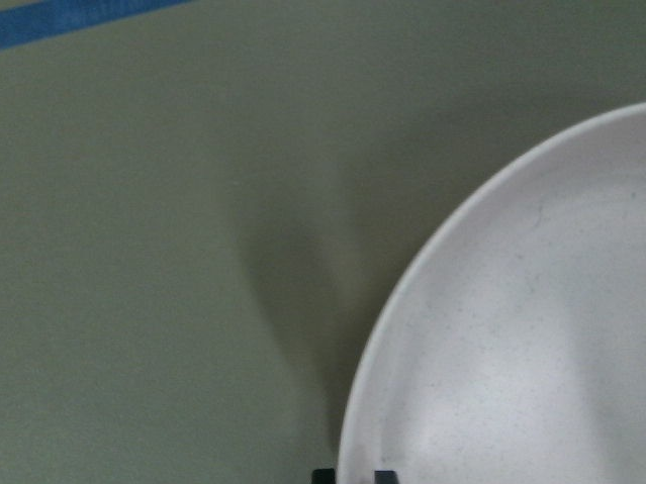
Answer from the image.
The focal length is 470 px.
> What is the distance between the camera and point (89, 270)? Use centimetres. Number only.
14.5
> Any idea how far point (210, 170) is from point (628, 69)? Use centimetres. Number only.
15.6
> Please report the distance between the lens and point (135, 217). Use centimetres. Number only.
14.6
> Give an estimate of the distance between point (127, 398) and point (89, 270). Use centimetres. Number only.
4.4
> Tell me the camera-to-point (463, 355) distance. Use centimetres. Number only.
16.6
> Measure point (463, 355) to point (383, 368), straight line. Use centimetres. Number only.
3.1
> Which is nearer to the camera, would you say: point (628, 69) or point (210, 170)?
point (210, 170)
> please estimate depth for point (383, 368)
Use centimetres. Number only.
15.8
